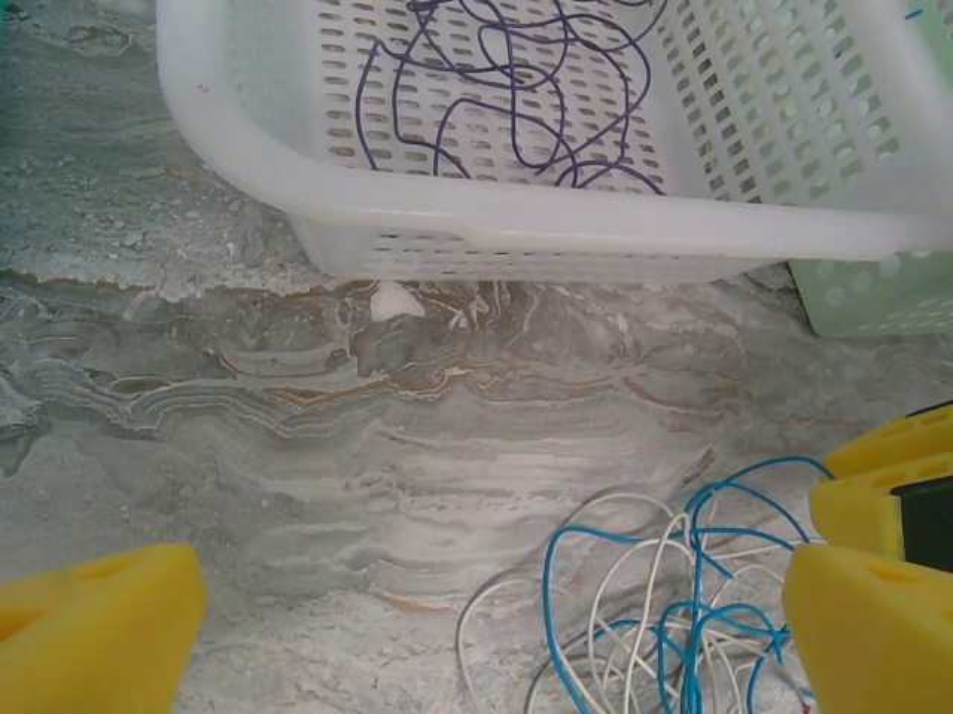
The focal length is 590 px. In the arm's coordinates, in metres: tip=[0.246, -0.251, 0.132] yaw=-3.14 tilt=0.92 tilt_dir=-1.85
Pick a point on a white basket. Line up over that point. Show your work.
White basket: at (492, 223)
Spot straight below the gripper: (372, 599)
Error right in the image ≈ 0.003 m
Error up in the image ≈ 0.075 m
Image right, in the arm's axes = (cos(yaw), sin(yaw)) = (cos(-3.14), sin(-3.14)) = (-1.000, -0.002)
Image up, in the arm's axes = (-sin(yaw), cos(yaw)) = (0.002, -1.000)
Move = error right · image right + error up · image up = 0.003 · (-1.000, -0.002) + 0.075 · (0.002, -1.000) = (-0.003, -0.075) m
New position = tip + move = (0.246, -0.251) + (-0.003, -0.075) = (0.243, -0.326) m
Length of the move = √((-0.003)² + (-0.075)²) = 0.075 m
Lined up already (within 0.02 m)? 0.075 ≥ 0.02, so no
